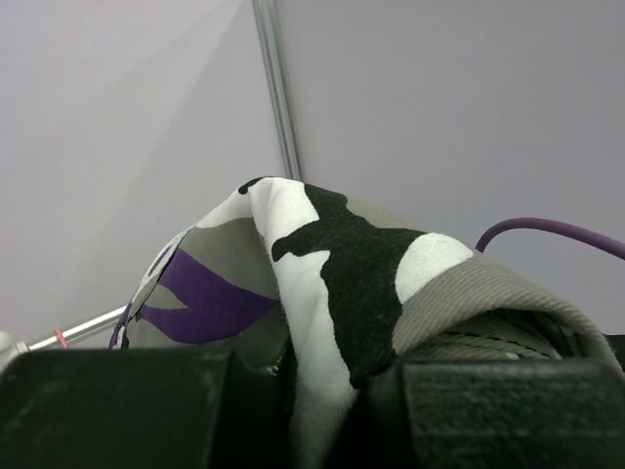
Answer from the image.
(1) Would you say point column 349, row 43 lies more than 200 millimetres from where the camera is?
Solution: Yep.
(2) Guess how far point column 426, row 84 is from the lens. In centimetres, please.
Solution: 51.7 centimetres.
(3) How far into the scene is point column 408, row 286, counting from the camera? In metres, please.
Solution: 0.065 metres.
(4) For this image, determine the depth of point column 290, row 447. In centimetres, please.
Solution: 6.3 centimetres.
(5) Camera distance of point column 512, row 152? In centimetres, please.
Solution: 45.5 centimetres.
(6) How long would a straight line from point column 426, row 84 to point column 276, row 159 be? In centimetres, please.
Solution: 37.0 centimetres.
